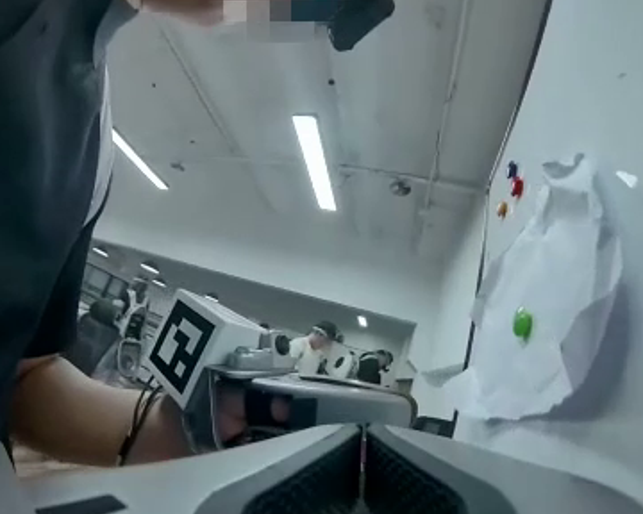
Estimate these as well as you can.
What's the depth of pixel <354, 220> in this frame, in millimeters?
3540 mm or so.

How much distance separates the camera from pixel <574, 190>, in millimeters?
I'd estimate 156 mm.

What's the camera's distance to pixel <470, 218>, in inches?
That's 83.3 in.

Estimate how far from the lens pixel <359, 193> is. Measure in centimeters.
Pixel <359, 193> sits about 306.2 cm away.

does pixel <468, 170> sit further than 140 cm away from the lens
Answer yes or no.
yes

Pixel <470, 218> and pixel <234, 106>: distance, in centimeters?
I'd say 249.1 cm.

